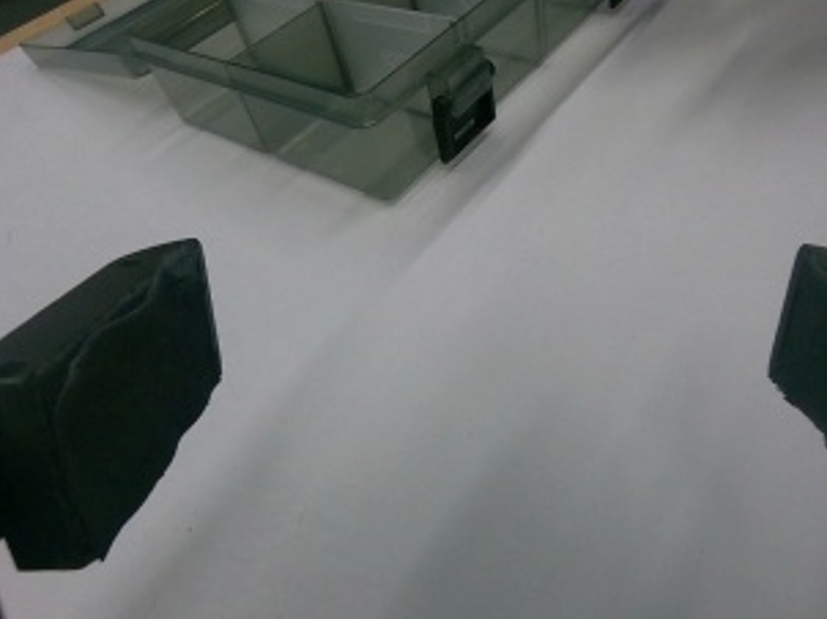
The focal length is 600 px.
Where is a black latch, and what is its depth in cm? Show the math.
Pixel: (461, 91)
Endpoints: (462, 53), (462, 146)
Apparent span = 146 - 53 = 93 px
True span ≈ 3.0 cm
Distance = focal length * true span / apparent span = 600 * 3.0 / 93 = 19.4 cm
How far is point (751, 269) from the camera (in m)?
0.16
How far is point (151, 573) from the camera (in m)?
0.13
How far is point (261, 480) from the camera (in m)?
0.14
